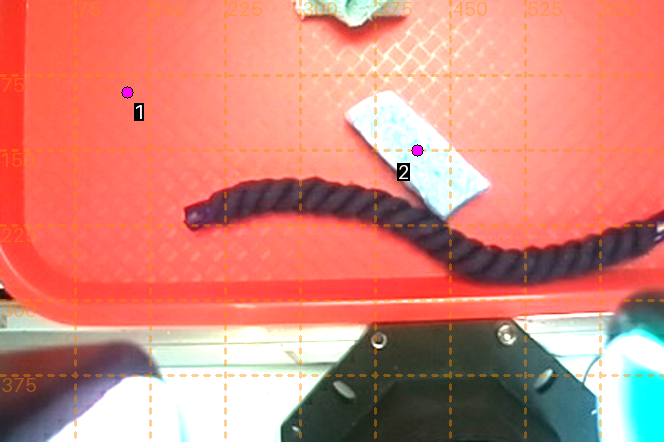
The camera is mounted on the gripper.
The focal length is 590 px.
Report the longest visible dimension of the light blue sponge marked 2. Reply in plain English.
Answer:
Approximately 7.5 cm.
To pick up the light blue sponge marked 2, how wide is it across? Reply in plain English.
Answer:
Something like 3.0 cm.
